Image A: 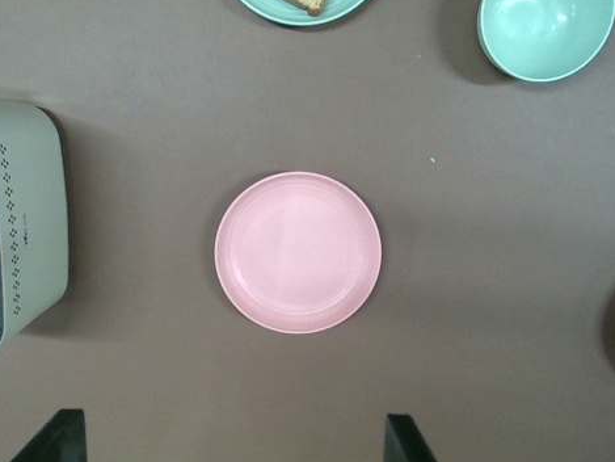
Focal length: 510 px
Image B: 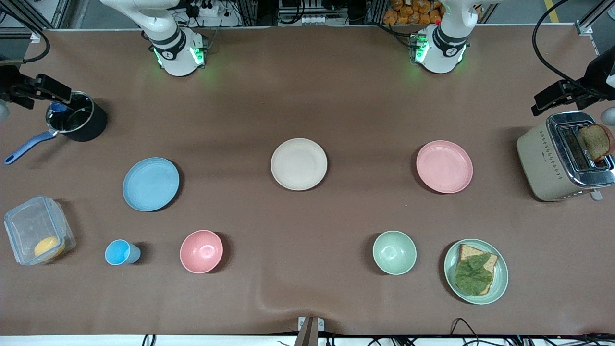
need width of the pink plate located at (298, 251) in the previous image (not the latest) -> 204 millimetres.
